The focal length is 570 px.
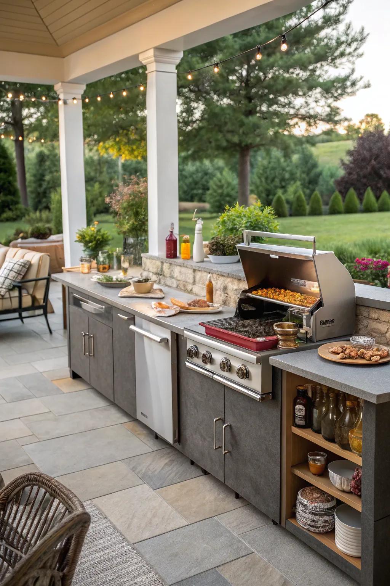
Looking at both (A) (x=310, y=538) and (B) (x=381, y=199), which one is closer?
(A) (x=310, y=538)

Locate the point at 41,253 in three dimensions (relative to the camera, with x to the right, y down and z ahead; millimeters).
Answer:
(-1822, -467, 6770)

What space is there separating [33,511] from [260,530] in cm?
124

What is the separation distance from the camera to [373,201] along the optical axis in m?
11.1

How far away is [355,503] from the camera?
2.44 m

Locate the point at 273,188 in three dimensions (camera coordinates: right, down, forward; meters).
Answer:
(1.82, -2.41, 13.19)

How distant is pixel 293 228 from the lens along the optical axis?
12625 mm

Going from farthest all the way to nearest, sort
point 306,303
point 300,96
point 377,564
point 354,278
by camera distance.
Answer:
point 300,96, point 354,278, point 306,303, point 377,564

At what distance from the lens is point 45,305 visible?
22.3 ft

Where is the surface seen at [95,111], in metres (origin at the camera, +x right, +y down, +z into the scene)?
(-2.14, -3.91, 12.30)

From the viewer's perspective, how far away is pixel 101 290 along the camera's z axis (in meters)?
4.56

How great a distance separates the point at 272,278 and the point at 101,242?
8.90 feet

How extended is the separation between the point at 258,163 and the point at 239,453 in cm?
1088

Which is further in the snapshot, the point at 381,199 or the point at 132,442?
the point at 381,199

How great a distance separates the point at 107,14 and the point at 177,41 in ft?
4.01

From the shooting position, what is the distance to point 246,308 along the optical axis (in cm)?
338

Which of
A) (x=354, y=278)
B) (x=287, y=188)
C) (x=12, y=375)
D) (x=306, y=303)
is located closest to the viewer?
(x=306, y=303)

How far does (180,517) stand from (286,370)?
3.38ft

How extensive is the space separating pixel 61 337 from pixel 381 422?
198 inches

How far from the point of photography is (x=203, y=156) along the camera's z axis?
37.6 ft

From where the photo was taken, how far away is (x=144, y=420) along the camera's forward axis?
13.0ft

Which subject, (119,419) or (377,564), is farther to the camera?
(119,419)

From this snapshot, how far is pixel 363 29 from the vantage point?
1003 centimetres
